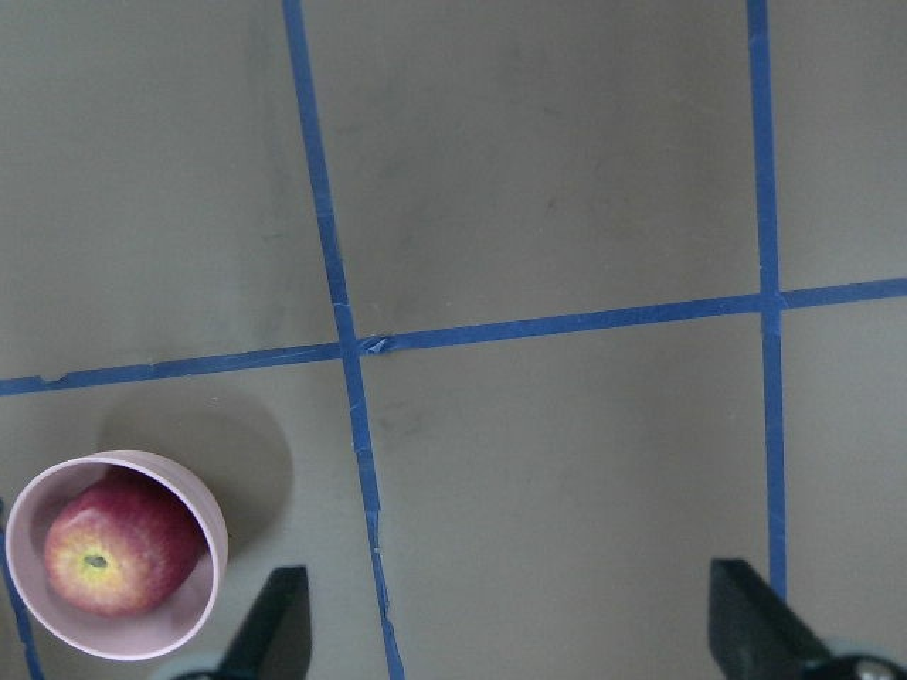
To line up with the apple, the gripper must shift left.
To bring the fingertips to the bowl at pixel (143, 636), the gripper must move 0.19m to the left, 0.13m down and 0.20m forward.
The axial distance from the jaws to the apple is 0.17m.
